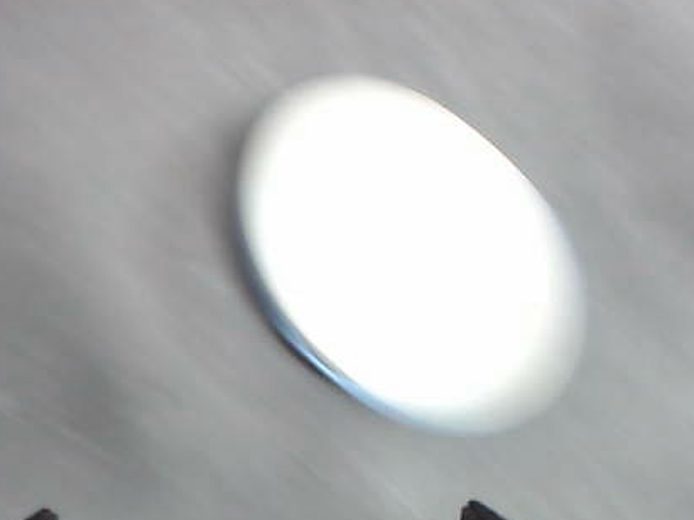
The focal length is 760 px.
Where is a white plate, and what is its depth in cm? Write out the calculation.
Pixel: (412, 250)
Endpoints: (251, 129), (561, 387)
Size in pixels = √((561 - 251)² + (387 - 129)²) = 403 px
True size ≈ 24.3 cm
Distance from the camera = focal length · true size / size in pixels = 760 · 24.3 / 403 = 45.8 cm
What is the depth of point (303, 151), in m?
0.46
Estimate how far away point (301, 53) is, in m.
0.49
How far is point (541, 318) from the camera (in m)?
0.48
